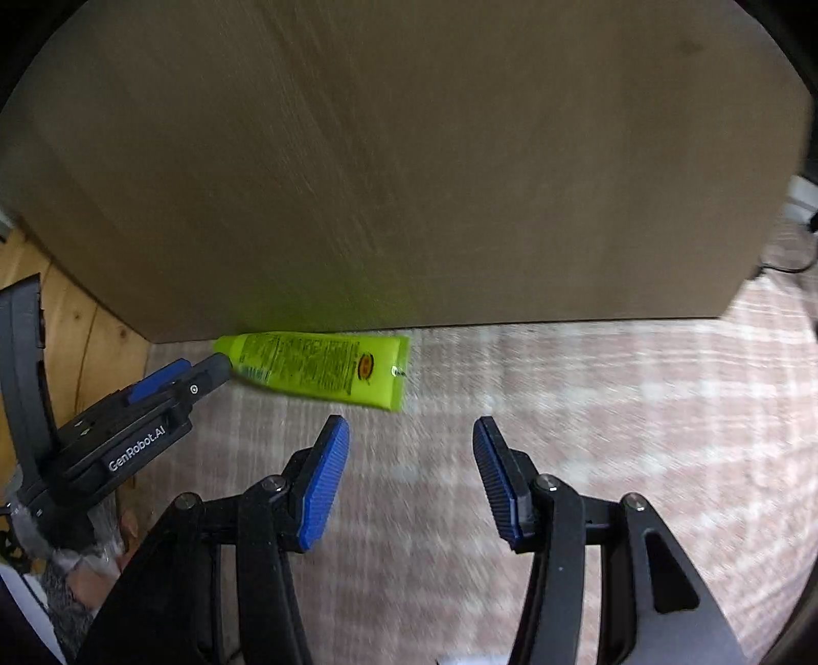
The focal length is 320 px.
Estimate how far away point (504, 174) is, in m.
0.101
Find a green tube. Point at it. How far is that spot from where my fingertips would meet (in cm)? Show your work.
Where the fingertips would meet: at (412, 424), depth ≈ 12.9 cm
Green tube: at (317, 369), depth ≈ 19.0 cm
Forward = object depth − fingertip depth = 19.0 − 12.9 = 6.1 cm
Right of the fingertips ≈ -5.8 cm
Down from the fingertips ≈ -1.7 cm
Total distance = √(forward² + right² + down²) = √(6.1² + (-5.8)² + (-1.7)²) = 8.6 cm
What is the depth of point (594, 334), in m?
0.154
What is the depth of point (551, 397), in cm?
15.3
